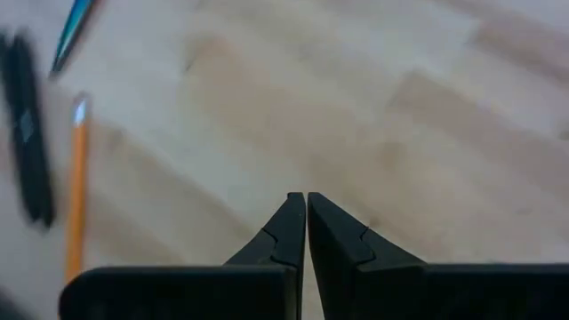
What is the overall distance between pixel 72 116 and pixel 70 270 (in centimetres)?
10.4

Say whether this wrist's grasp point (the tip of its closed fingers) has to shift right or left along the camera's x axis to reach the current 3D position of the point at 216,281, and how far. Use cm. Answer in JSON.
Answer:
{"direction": "left", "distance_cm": 1.8}

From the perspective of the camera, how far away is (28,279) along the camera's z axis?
19.6 cm

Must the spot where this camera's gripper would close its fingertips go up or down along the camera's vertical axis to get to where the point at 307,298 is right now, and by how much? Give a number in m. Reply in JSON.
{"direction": "down", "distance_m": 0.064}

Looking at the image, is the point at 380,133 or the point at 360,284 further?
the point at 380,133

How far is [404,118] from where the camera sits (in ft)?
0.561

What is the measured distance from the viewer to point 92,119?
19.7cm

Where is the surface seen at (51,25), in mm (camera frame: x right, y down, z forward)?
(-172, -99, 212)

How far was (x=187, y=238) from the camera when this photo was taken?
7.17 inches

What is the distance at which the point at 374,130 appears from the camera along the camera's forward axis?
0.172 meters

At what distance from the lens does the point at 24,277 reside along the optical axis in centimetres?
19.7

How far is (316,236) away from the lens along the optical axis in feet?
0.289

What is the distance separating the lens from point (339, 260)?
0.069 metres

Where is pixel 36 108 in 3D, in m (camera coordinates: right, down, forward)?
(-0.173, -0.035, 0.201)

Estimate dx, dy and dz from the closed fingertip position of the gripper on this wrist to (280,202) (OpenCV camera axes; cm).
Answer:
(-1.2, 0.8, 6.7)

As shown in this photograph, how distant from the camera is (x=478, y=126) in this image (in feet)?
0.541

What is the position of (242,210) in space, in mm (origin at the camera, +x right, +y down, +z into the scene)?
(-25, 32, 179)

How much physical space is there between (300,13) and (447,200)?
14.4cm

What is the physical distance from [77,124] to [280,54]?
145 millimetres

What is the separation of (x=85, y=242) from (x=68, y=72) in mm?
120

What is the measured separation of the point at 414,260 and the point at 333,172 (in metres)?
0.115

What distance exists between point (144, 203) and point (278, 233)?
5.76 inches

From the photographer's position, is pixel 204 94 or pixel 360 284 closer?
pixel 360 284

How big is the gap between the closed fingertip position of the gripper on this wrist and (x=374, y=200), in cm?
7.4

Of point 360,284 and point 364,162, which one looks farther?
point 364,162
